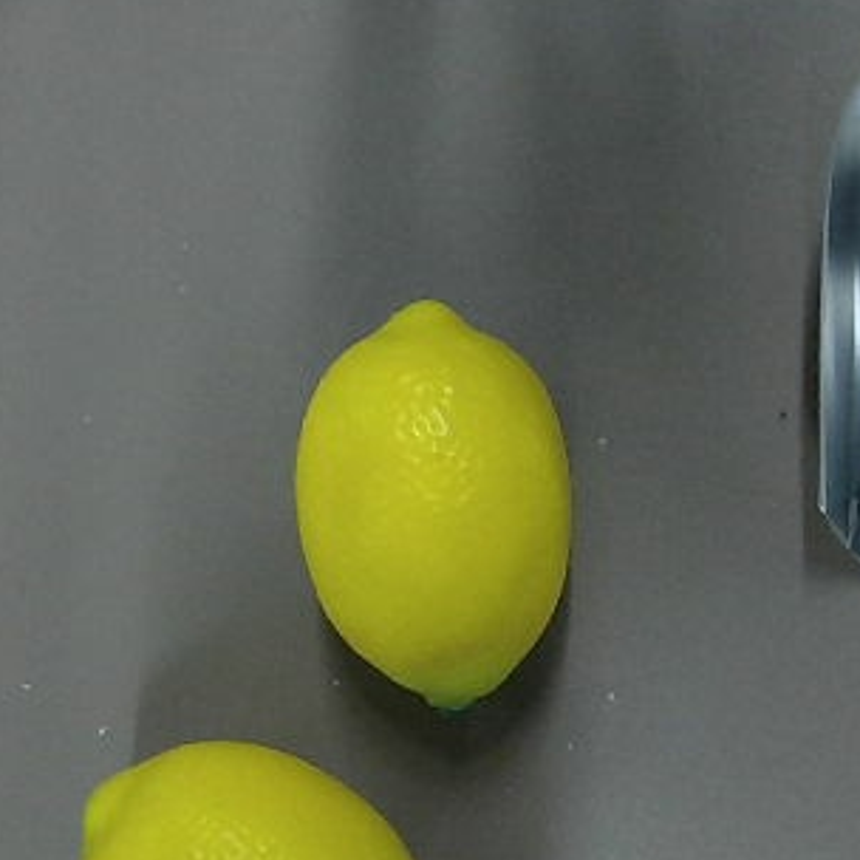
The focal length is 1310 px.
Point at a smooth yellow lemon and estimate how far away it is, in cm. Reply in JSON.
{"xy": [434, 468], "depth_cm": 28.1}
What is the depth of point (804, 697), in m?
0.32
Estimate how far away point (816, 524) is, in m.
0.33
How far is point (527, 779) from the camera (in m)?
0.33
